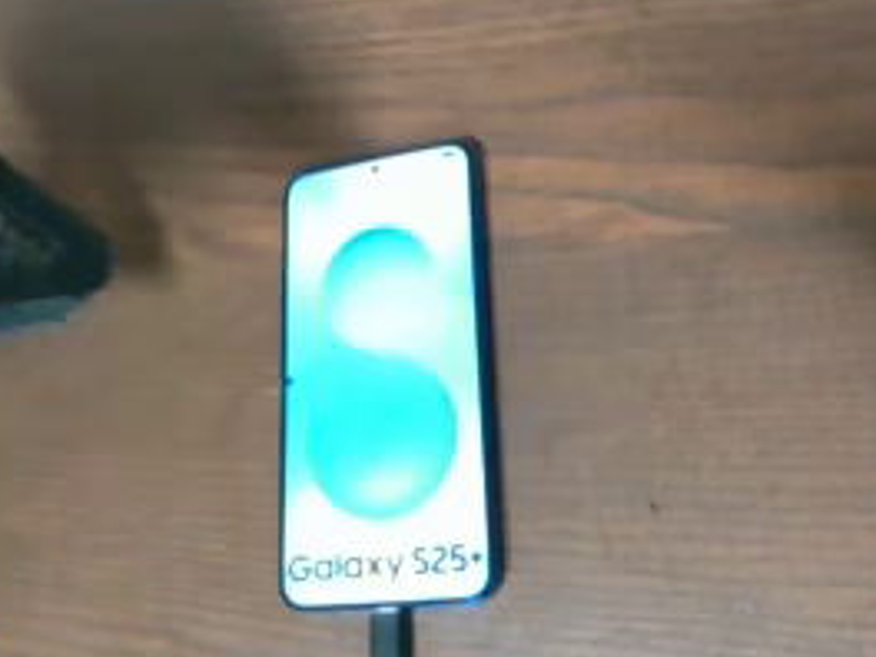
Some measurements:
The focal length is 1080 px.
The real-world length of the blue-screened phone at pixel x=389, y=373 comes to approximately 155 mm.
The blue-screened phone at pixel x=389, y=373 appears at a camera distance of 362 mm.
